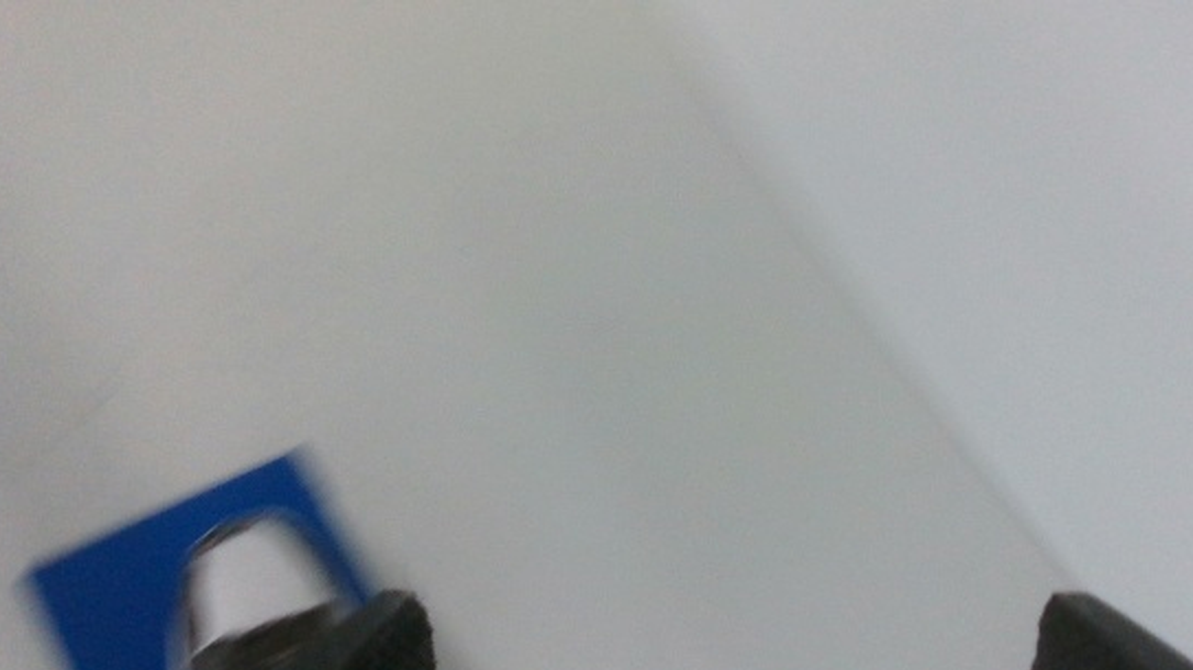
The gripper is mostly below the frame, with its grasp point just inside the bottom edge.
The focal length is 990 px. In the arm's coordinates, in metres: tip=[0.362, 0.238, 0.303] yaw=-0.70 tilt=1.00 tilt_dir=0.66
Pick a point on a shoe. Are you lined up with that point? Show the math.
Shoe: pixel (242, 594)
Going straight down, the gripper lands: below the image
Error right in the image ~ -0.091 m
Error up in the image ~ 0.110 m
Image right, in the arm's axes = (cos(yaw), sin(yaw)) = (cos(-0.70), sin(-0.70)) = (0.765, -0.644)
Image up, in the arm's axes = (-sin(yaw), cos(yaw)) = (0.644, 0.765)
Move = error right * image right + error up * image up = -0.091 * (0.765, -0.644) + 0.110 * (0.644, 0.765) = (0.001, 0.143) m
New position = tip + move = (0.362, 0.238) + (0.001, 0.143) = (0.363, 0.381) m
Distance to move = sqrt(0.001**2 + 0.143**2) = 0.143 m
Lined up (within 0.02 m)? 0.143 >= 0.02, so no
